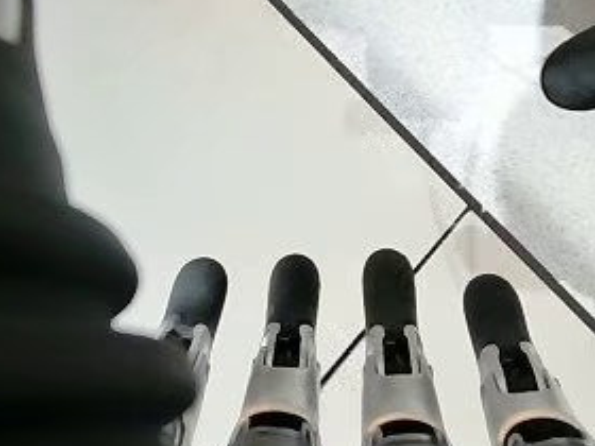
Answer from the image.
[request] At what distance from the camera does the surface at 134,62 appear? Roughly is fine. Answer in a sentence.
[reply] The surface at 134,62 appears at a camera distance of 340 mm.
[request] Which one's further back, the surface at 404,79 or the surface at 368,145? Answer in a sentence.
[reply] As for the surface at 404,79 and the surface at 368,145, the farther away is the surface at 404,79.
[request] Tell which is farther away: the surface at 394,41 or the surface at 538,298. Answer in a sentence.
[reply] Of the surface at 394,41 and the surface at 538,298, the one farther from the camera is the surface at 394,41.
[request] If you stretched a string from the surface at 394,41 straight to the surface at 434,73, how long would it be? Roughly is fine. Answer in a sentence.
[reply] As the crow flies, the surface at 394,41 to the surface at 434,73 is 47 mm.
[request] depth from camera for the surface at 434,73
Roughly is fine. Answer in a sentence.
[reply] As far as I can tell, the surface at 434,73 is 581 mm from the camera.
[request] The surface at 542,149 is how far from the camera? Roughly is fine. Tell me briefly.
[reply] The camera depth at the surface at 542,149 is 563 mm.
